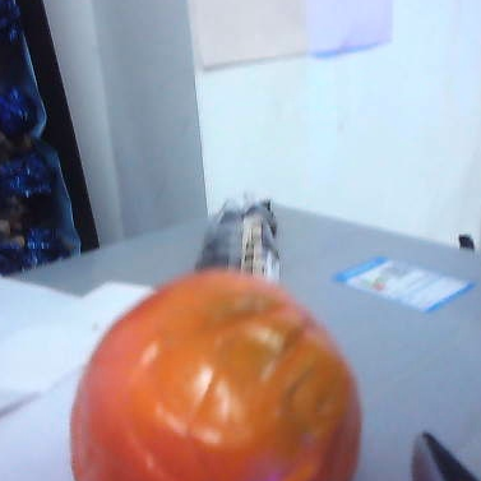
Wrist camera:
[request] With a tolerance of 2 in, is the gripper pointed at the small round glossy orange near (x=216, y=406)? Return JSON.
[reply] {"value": true}
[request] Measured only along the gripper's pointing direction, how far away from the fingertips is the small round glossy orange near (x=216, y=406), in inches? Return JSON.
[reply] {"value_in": 1}
